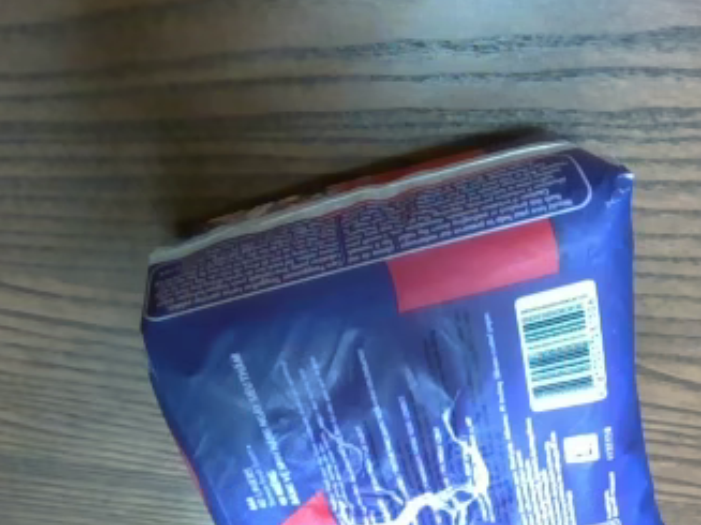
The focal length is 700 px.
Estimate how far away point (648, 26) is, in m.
0.18
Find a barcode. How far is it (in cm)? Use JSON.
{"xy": [558, 313], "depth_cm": 16.0}
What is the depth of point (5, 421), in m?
0.24
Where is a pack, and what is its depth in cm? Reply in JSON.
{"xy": [386, 324], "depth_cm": 16.0}
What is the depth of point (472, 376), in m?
0.17
